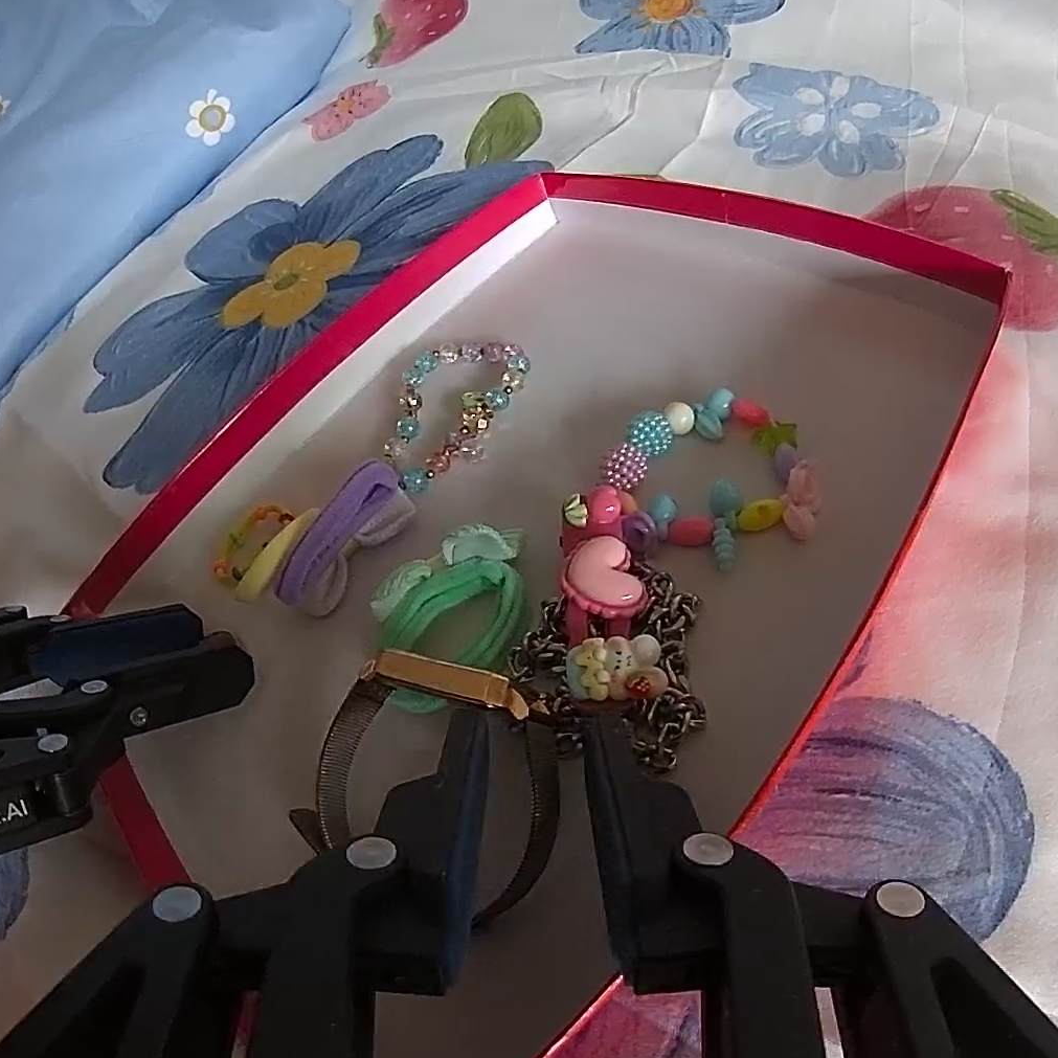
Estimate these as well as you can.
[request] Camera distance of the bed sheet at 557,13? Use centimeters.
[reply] ~33.8 centimeters
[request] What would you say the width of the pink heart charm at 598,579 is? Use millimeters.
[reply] ~14 millimeters
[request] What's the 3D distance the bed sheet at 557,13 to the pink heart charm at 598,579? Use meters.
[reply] ~0.443 meters
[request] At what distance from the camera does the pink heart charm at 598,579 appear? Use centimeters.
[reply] ~13.9 centimeters
